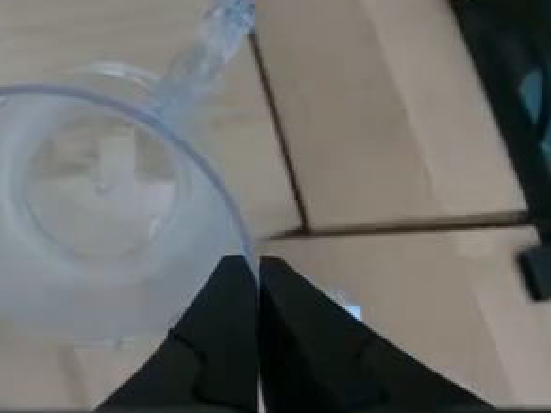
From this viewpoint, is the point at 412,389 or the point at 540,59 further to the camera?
the point at 540,59

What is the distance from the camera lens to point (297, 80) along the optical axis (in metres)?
0.281

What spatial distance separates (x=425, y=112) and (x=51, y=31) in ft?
0.586

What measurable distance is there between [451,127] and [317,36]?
0.079 m

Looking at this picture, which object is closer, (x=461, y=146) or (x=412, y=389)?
(x=412, y=389)

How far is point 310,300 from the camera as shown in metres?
0.088

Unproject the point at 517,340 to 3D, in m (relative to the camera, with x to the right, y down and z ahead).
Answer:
(0.115, 0.064, 0.311)

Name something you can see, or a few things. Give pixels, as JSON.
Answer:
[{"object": "tiny clear cup", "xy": [44, 223]}]

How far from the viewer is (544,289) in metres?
0.310

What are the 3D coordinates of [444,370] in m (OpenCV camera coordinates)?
(0.077, 0.076, 0.298)

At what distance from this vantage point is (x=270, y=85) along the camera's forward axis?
0.907 feet

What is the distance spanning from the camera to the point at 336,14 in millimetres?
289

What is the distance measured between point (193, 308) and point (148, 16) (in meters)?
0.161

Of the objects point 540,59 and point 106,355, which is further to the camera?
point 540,59

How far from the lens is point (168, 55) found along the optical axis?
219 millimetres

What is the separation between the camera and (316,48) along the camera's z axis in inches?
11.22

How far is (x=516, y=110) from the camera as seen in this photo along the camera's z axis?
316 mm

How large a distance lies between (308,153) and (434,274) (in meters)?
0.083
